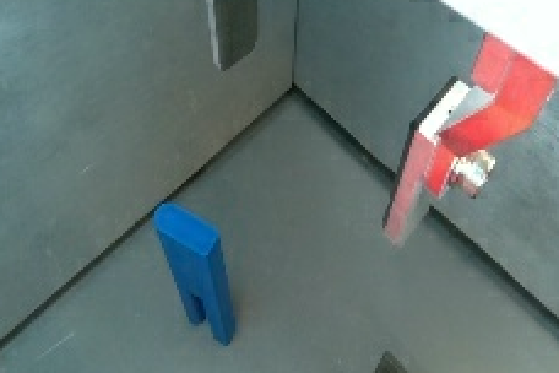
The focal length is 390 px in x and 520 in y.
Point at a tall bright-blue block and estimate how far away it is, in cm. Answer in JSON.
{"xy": [194, 273], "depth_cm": 23.0}
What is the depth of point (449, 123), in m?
0.098
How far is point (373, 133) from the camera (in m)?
0.364
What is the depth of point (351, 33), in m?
0.376
